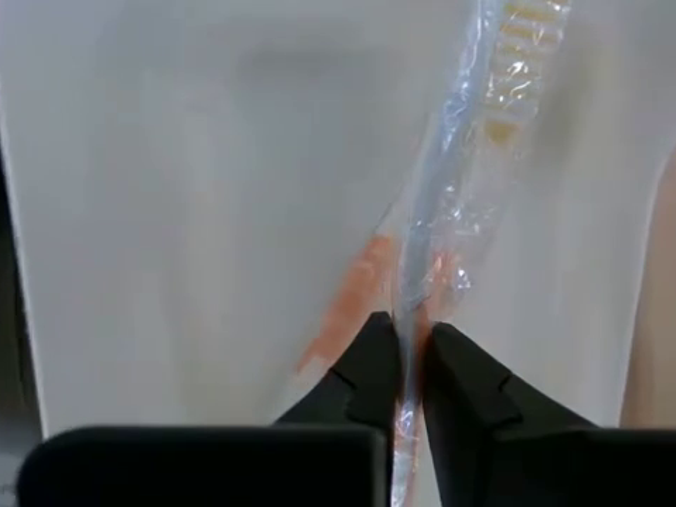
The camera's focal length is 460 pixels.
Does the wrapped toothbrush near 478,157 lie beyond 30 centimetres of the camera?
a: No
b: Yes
a
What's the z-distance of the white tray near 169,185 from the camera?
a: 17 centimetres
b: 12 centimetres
a
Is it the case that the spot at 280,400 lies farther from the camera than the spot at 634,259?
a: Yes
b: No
a
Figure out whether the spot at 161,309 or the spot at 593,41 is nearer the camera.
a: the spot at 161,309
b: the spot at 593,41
b
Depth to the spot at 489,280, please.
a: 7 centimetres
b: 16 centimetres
b
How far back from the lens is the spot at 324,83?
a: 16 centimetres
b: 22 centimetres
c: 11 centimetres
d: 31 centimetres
a
